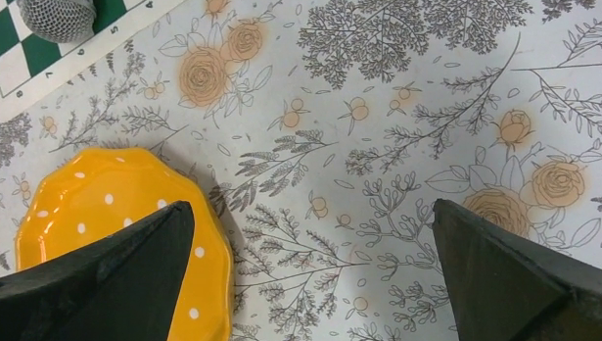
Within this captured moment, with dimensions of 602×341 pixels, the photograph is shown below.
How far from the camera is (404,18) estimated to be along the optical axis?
0.861ft

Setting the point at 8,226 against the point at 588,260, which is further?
the point at 8,226

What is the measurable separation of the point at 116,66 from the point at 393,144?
228mm

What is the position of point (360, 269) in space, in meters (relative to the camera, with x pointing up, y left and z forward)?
(-0.064, -0.039, 0.274)

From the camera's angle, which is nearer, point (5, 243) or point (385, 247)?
point (385, 247)

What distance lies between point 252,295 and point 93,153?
0.157m

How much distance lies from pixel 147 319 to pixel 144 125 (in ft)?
0.800

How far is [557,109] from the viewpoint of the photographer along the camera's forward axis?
0.768ft

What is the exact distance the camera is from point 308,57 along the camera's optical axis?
0.284 m

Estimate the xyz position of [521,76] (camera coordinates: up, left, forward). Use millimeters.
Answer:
(55, -129, 240)

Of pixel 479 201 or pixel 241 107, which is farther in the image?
pixel 241 107

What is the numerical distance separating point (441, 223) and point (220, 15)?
237 mm

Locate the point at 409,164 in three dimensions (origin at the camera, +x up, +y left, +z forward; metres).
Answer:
(0.004, -0.068, 0.262)

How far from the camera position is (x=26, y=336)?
6.7 centimetres

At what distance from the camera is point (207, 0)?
310 mm

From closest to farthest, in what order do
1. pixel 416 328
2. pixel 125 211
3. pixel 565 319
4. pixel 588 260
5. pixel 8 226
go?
pixel 565 319, pixel 588 260, pixel 416 328, pixel 125 211, pixel 8 226

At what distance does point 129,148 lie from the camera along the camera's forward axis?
1.002 ft

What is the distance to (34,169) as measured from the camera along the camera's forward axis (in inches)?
14.51

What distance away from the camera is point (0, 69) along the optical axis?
0.379m

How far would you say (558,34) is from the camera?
0.765ft

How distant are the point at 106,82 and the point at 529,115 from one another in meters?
0.309

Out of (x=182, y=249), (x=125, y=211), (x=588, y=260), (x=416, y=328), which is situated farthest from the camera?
(x=125, y=211)

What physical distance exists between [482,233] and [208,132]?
23.8cm
